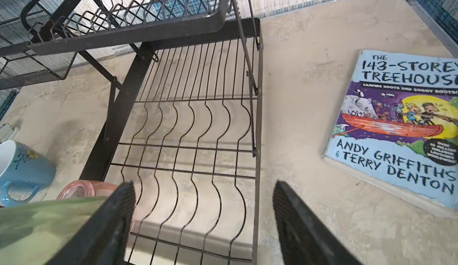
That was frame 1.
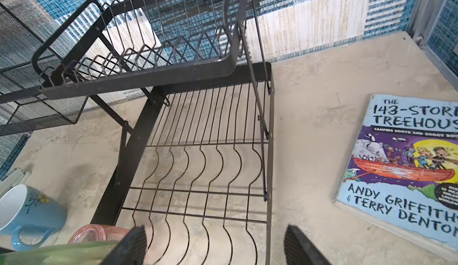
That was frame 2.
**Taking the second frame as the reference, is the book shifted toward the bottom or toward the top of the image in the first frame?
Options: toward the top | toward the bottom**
toward the top

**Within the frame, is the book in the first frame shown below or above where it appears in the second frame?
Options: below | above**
above

